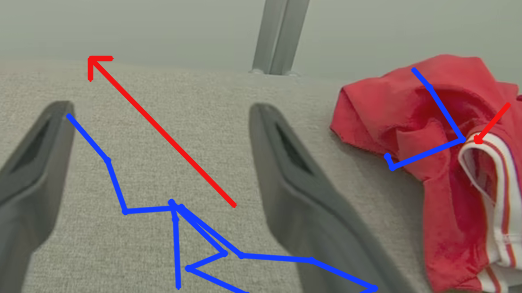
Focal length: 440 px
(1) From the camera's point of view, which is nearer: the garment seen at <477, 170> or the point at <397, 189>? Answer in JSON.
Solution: {"answer": "garment seen at <477, 170>"}
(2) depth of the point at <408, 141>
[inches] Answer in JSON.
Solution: {"answer_in": 12.5}
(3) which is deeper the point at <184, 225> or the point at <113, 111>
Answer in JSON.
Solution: {"answer": "point at <113, 111>"}
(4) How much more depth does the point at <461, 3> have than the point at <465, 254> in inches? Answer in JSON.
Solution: {"answer_in": 21.9}
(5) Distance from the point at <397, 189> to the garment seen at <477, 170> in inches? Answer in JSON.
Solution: {"answer_in": 3.4}
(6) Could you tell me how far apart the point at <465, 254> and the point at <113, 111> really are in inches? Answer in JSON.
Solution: {"answer_in": 10.7}
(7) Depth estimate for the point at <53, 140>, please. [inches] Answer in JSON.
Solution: {"answer_in": 3.3}
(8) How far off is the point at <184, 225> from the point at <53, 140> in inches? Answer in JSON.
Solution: {"answer_in": 8.1}
